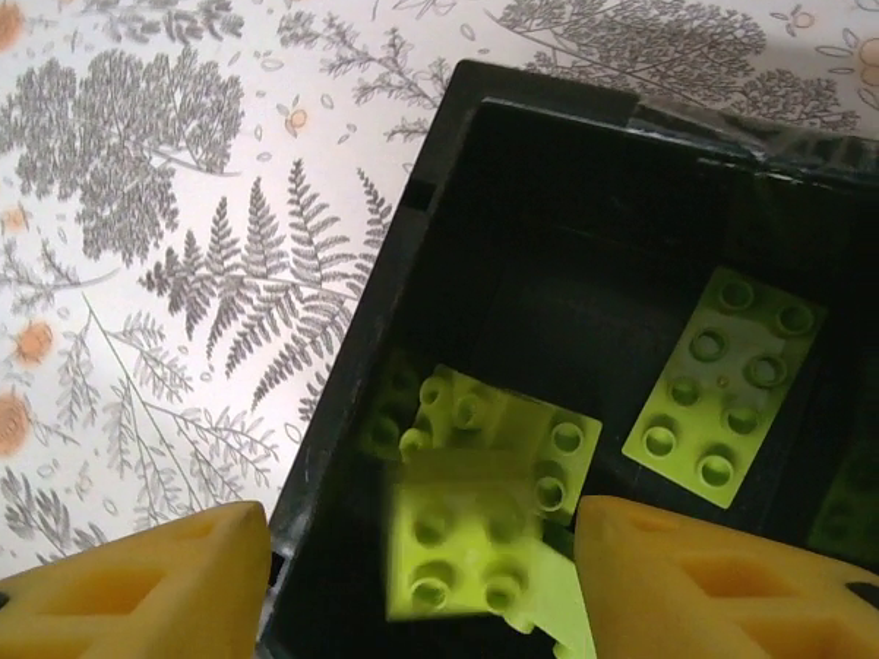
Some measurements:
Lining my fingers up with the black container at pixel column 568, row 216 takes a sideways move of 47 mm right.
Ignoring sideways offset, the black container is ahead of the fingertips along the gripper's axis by 104 mm.
